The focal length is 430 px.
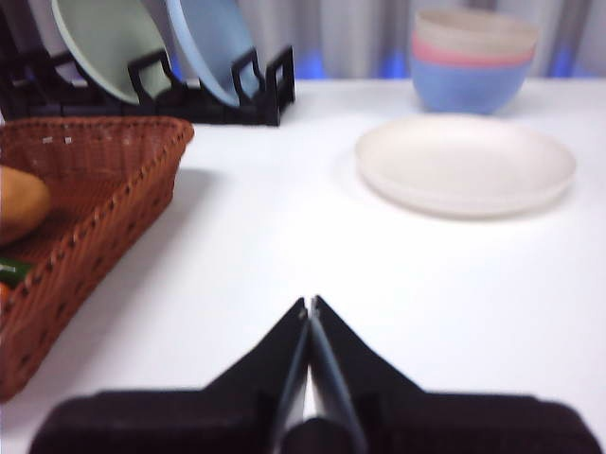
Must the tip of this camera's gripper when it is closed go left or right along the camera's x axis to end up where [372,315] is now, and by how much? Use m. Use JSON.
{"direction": "right", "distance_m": 0.040}

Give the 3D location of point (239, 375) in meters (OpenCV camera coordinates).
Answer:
(-0.014, 0.029, 0.084)

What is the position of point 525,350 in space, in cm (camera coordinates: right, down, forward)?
(12.3, 7.2, 24.6)

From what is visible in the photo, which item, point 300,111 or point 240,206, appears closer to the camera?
point 240,206

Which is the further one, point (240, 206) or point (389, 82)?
point (389, 82)

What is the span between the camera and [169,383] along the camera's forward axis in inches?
9.31

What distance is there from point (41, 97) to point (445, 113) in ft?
1.869

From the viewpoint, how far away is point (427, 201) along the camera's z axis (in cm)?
35.2

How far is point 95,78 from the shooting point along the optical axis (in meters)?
0.535

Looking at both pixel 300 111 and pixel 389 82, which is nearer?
pixel 300 111

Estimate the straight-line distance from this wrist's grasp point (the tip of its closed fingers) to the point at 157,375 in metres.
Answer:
0.149

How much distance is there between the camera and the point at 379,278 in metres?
0.302

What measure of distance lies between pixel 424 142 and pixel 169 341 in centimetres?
35.3

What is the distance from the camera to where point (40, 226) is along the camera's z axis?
348 millimetres

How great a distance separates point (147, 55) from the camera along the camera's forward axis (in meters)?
0.600

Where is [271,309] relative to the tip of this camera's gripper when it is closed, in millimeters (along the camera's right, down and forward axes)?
(-26, 30, 147)

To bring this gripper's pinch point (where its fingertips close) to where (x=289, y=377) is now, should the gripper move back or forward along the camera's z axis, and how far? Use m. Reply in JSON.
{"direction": "back", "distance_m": 0.048}

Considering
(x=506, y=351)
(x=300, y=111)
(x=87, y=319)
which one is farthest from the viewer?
(x=300, y=111)

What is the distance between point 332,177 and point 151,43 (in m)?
0.415

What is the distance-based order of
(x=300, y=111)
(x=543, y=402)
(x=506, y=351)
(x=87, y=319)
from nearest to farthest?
(x=543, y=402) → (x=506, y=351) → (x=87, y=319) → (x=300, y=111)

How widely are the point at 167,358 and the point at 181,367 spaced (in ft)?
0.039

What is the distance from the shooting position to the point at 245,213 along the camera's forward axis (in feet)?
1.264

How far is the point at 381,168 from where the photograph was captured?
43.4cm

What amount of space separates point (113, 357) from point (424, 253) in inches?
8.75

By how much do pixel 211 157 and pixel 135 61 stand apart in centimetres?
20.2

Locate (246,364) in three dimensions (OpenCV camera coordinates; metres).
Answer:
(-0.013, 0.029, 0.089)

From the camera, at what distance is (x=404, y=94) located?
674 mm
